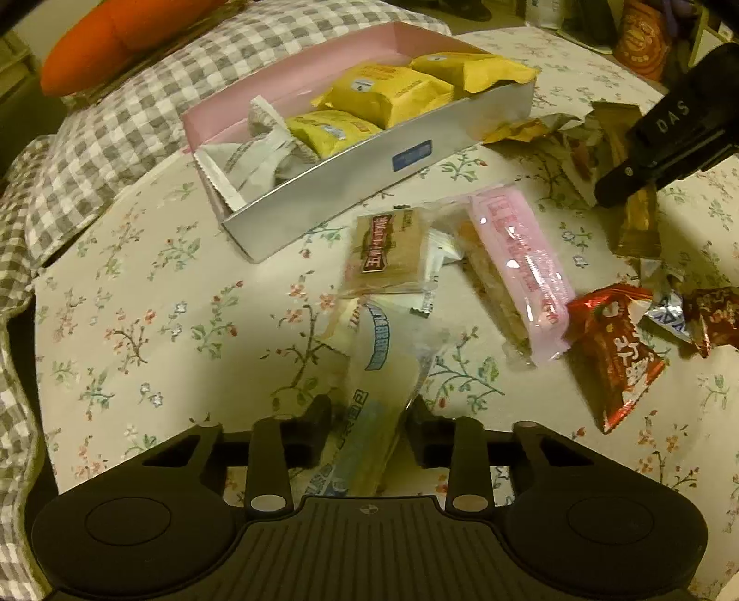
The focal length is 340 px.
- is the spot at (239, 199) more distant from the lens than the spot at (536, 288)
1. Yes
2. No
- 1. Yes
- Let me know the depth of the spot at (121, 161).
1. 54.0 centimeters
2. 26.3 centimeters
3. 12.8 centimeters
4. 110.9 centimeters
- 2. 26.3 centimeters
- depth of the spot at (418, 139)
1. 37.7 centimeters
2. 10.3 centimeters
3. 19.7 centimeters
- 3. 19.7 centimeters
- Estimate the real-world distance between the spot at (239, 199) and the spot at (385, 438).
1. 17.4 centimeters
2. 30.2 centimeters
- 1. 17.4 centimeters
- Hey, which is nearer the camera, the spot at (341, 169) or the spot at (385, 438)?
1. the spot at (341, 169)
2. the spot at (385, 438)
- 2. the spot at (385, 438)
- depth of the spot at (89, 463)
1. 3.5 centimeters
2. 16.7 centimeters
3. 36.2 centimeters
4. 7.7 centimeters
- 2. 16.7 centimeters
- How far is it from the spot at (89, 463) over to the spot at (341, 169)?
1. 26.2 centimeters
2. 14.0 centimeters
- 1. 26.2 centimeters
